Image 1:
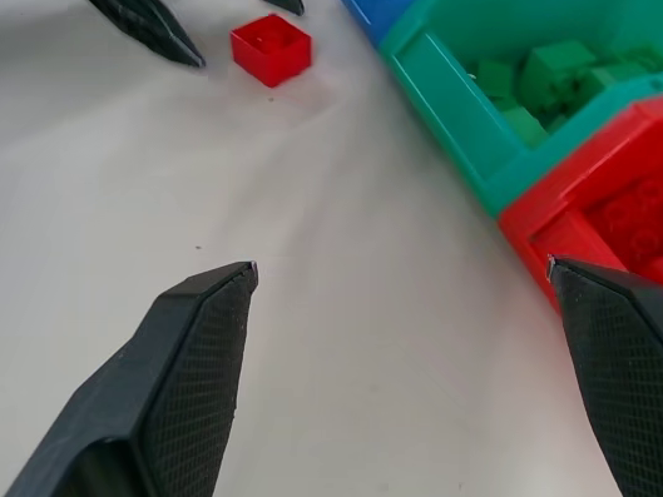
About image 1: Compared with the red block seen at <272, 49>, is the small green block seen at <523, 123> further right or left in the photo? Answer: right
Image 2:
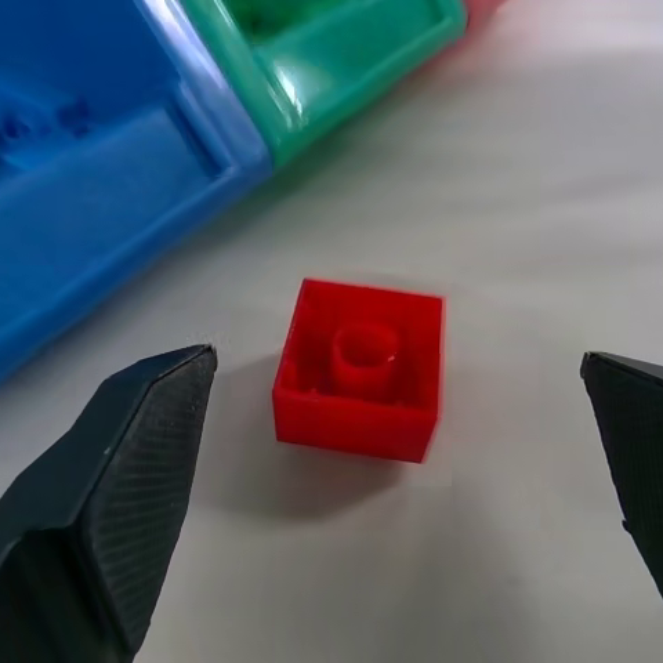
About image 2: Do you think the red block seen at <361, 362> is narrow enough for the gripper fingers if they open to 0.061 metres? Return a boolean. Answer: true
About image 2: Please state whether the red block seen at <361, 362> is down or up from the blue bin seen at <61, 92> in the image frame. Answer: down
